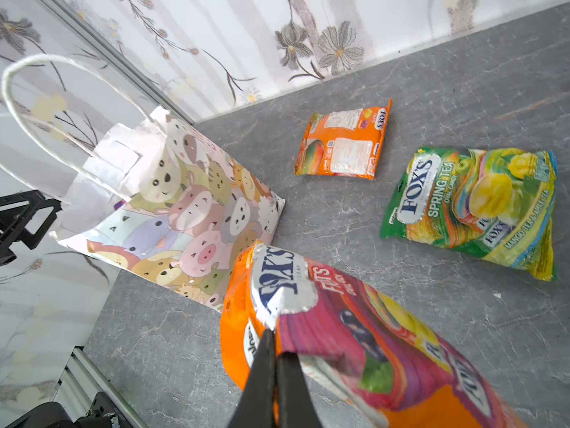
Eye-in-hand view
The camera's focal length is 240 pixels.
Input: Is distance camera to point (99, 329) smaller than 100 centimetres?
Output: yes
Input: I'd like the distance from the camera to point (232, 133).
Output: ~67.0 centimetres
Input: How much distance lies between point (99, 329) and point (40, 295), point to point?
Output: ~16.0 centimetres
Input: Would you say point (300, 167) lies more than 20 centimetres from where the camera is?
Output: yes
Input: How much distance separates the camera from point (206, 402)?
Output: ~38.4 centimetres
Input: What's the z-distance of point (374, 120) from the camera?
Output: ~40.5 centimetres
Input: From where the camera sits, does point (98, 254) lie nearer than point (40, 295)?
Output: yes
